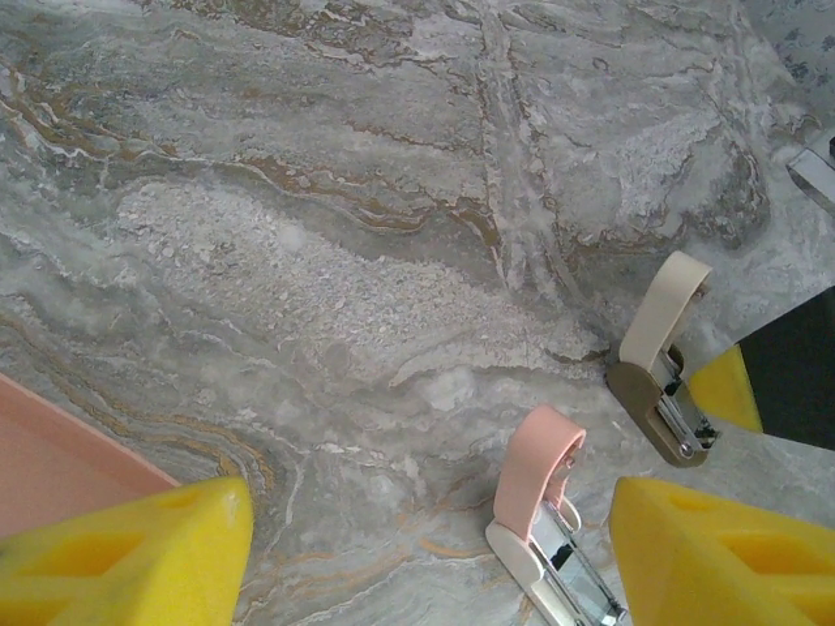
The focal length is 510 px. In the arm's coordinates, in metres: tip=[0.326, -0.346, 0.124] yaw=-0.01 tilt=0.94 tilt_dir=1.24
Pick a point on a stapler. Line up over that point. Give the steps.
Stapler: pixel (645, 381)
Going straight down, the gripper lands at: (318, 525)
Error right in the picture ≈ 0.140 m
Error up in the picture ≈ 0.062 m
Picture right, in the arm's axes = (cos(yaw), sin(yaw)) = (cos(-0.01), sin(-0.01)) = (1.000, -0.010)
Picture up, in the arm's axes = (-sin(yaw), cos(yaw)) = (0.010, 1.000)
Move = error right × picture right + error up × picture up = 0.140 × (1.000, -0.010) + 0.062 × (0.010, 1.000) = (0.141, 0.061) m
Target = tip + move = (0.326, -0.346) + (0.141, 0.061) = (0.467, -0.285) m
Distance to move = √(0.141² + 0.061²) = 0.154 m
Lined up already (within 0.02 m)? 0.154 ≥ 0.02, so no
